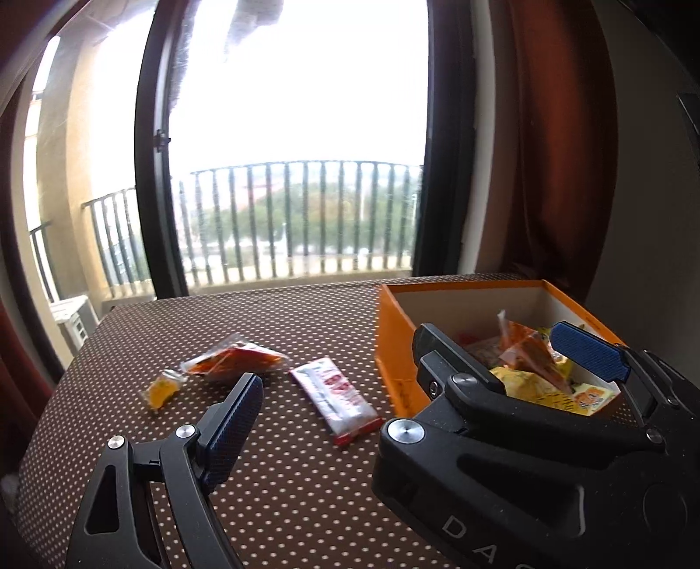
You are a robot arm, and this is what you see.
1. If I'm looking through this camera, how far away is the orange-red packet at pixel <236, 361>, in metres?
0.286 m
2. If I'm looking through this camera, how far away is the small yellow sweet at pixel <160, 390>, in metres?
0.250 m
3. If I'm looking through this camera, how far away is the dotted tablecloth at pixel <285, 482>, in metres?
0.199 m
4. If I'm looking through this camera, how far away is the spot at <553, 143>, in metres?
0.393 m
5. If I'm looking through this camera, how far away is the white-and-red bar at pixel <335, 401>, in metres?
0.276 m
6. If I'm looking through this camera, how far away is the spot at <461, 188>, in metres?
0.626 m
